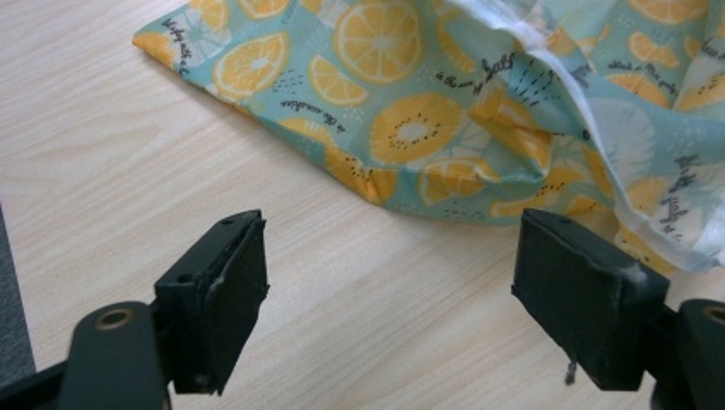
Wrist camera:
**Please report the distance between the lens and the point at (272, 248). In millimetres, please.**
Roughly 170 millimetres.

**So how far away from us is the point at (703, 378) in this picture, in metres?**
Approximately 0.052 metres.

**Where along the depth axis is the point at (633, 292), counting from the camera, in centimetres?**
The camera is 6.4 centimetres from the point at (633, 292).

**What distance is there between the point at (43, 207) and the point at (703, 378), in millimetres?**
Approximately 244 millimetres.

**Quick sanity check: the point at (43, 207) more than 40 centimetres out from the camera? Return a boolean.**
False

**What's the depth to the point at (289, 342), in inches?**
Depth: 6.0 inches.

